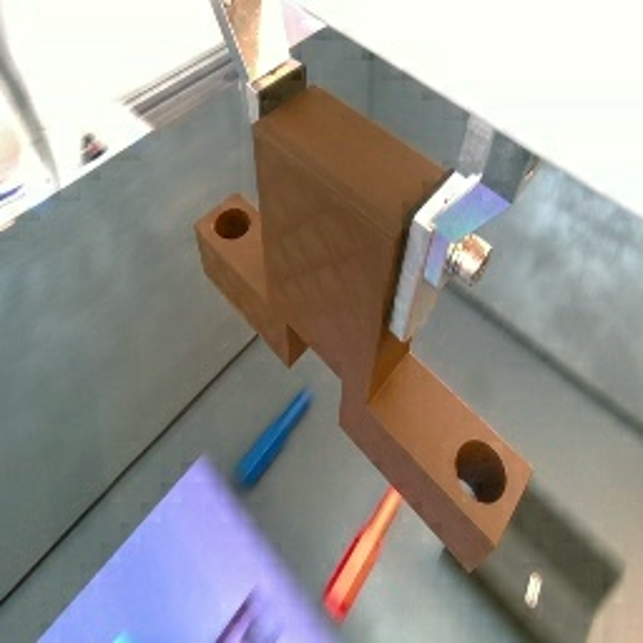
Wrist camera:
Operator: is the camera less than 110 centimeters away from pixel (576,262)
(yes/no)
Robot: yes
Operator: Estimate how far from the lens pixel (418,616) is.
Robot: Estimated at 34.5 centimeters.
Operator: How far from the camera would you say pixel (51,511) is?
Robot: It's roughly 36.8 centimeters from the lens.
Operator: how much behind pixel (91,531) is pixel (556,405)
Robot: by 6.2 centimeters
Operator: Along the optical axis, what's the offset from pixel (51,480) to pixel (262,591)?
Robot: -6.0 centimeters, approximately.
